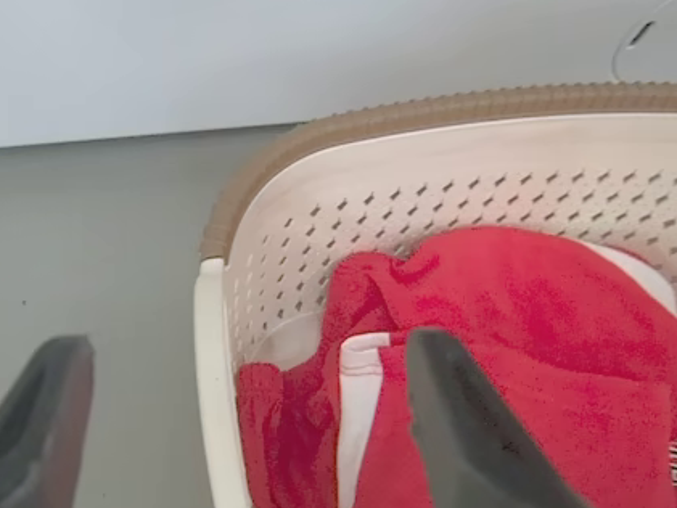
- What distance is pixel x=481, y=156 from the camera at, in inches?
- It's about 14.3 inches away.
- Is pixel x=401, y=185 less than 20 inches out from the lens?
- Yes.
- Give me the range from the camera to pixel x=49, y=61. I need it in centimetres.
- About 37.6 centimetres from the camera.
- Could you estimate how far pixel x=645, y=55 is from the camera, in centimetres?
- Looks like 47.1 centimetres.
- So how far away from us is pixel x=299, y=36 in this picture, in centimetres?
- 39.4 centimetres, roughly.
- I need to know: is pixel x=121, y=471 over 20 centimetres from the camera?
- Yes.
